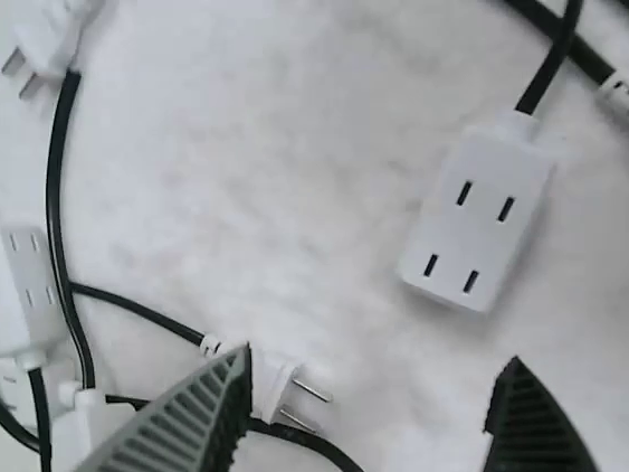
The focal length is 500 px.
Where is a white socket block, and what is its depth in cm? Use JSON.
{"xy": [477, 219], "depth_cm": 14.9}
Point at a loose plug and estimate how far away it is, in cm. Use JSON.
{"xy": [272, 386], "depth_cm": 18.4}
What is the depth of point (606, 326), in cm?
15.1
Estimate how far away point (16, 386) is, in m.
0.232
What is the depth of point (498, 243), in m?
0.148
